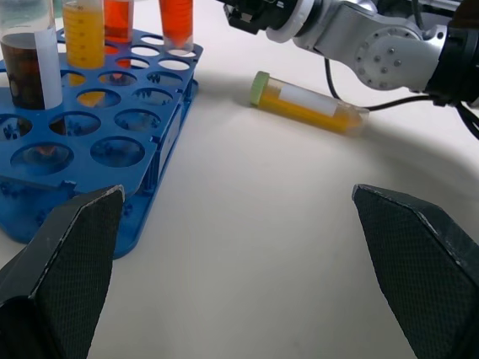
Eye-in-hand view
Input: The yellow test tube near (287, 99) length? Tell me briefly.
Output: 116 mm, roughly.
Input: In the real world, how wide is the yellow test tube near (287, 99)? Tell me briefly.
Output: Approximately 31 mm.
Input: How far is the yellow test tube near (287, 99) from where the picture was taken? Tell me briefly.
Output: It's 331 mm away.
